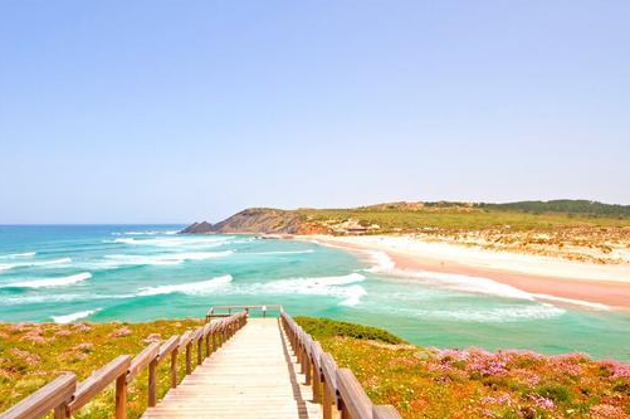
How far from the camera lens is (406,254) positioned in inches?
2790

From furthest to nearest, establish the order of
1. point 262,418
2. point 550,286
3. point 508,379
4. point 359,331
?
1. point 550,286
2. point 359,331
3. point 508,379
4. point 262,418

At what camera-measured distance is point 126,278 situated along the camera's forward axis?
4739 cm

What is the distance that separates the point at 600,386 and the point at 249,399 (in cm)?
938

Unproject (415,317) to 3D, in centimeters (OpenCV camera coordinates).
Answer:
(662, 722, 2840)

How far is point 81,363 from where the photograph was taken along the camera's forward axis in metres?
13.8

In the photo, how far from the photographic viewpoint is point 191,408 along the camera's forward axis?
7.08m

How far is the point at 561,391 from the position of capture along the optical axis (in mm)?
10230

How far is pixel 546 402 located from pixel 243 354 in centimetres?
828

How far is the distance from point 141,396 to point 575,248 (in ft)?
211

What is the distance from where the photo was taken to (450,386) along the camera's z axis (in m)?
11.1

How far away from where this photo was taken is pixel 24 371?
12.6 meters

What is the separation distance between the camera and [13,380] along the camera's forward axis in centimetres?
1127

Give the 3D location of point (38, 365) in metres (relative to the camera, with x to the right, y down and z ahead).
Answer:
(-9.11, 5.14, 13.25)

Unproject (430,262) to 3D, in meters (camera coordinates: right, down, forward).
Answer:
(15.86, 7.35, 58.96)

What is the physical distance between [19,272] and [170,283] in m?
23.3

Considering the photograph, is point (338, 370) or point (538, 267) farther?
point (538, 267)

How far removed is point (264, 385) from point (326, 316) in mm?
21659

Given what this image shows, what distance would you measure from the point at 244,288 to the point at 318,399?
116 feet

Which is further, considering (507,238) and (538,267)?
(507,238)

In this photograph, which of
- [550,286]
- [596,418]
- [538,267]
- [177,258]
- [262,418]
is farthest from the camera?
[177,258]

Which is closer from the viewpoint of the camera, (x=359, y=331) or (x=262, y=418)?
(x=262, y=418)

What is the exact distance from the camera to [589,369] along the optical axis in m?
13.3
